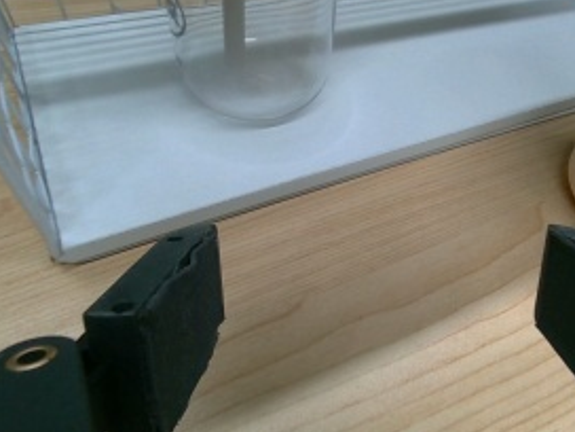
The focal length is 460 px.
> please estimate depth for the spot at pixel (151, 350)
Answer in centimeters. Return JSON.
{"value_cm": 6.6}
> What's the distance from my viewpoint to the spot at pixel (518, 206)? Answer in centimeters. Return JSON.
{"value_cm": 22.0}
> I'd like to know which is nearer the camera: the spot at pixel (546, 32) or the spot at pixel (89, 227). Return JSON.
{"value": "spot at pixel (89, 227)"}
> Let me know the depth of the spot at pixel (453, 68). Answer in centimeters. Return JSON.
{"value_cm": 26.1}
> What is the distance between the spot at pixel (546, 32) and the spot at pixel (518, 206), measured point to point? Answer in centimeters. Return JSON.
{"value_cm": 15.5}
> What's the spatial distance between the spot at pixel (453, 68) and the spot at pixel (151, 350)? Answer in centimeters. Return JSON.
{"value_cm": 25.0}
